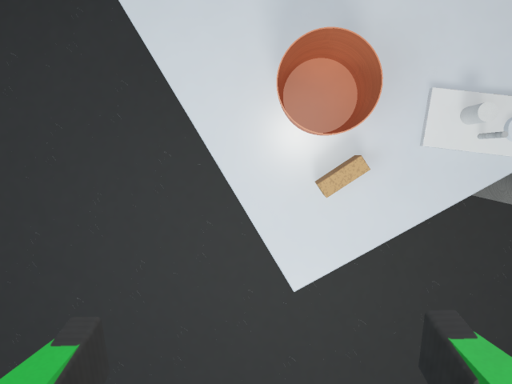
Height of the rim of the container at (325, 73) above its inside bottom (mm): 102
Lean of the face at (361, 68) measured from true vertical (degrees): 4
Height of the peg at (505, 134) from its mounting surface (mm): 54
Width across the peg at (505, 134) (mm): 7
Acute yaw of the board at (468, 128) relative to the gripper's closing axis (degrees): 8
